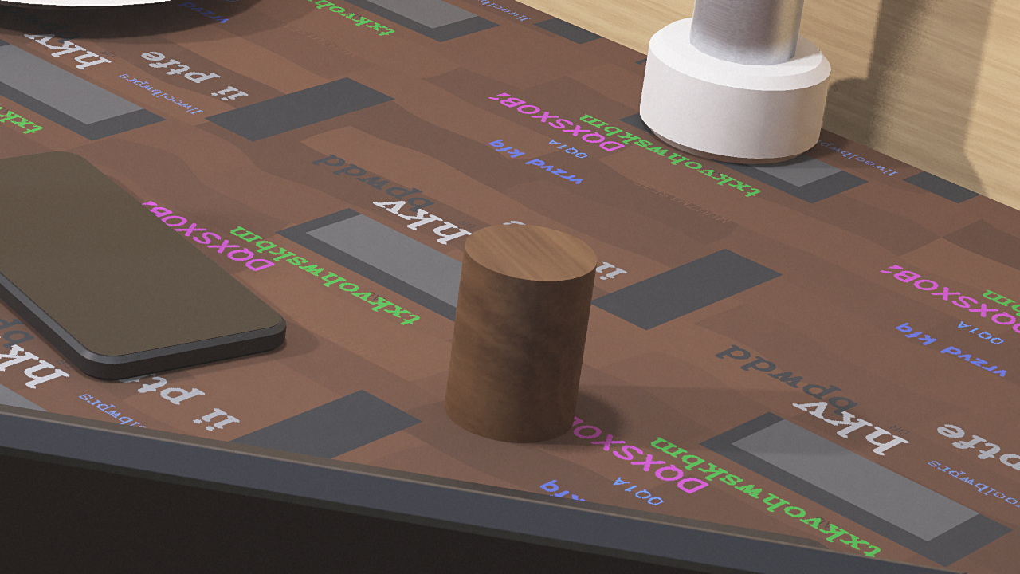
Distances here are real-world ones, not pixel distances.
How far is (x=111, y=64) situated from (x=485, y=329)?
0.301 m

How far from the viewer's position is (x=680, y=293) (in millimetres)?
1071

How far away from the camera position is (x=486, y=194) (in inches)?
44.37

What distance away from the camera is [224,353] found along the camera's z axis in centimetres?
98.2

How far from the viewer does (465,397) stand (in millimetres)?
959

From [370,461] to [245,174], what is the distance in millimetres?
208

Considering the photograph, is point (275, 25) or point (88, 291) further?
point (275, 25)

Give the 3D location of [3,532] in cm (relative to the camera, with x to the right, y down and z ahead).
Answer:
(-8.6, 4.2, 54.5)

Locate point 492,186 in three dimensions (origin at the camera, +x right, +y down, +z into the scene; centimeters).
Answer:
(-0.6, -3.5, 113.3)

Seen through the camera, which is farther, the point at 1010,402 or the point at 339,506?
the point at 1010,402

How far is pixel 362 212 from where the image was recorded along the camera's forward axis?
1.099 meters

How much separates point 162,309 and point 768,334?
201mm

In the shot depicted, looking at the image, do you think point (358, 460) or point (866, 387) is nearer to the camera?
point (358, 460)

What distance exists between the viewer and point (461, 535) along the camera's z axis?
0.520 metres

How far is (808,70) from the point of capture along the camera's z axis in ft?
3.867

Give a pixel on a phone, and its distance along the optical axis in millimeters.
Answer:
(116, 277), 1010 millimeters

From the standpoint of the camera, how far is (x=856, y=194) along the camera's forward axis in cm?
116.9

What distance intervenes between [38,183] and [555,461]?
0.735ft
